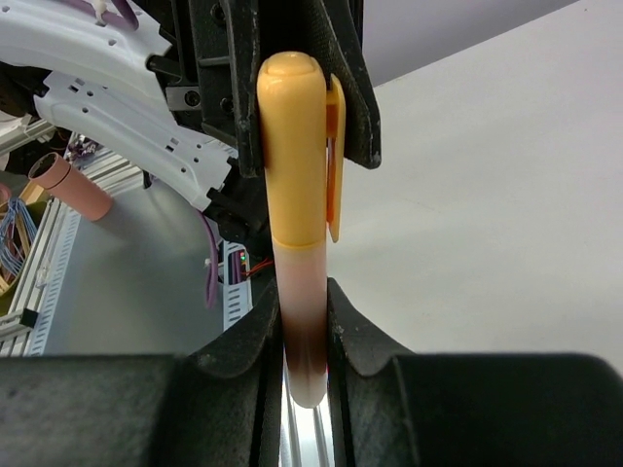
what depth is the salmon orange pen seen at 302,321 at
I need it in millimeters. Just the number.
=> 111
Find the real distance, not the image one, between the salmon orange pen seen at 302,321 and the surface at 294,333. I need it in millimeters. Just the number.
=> 6
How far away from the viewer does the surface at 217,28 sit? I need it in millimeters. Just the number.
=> 126
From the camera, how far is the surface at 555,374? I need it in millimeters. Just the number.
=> 33
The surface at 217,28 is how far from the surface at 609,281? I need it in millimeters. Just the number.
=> 427
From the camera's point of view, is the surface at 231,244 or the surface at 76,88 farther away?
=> surface at 231,244
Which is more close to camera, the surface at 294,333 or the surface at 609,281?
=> surface at 294,333
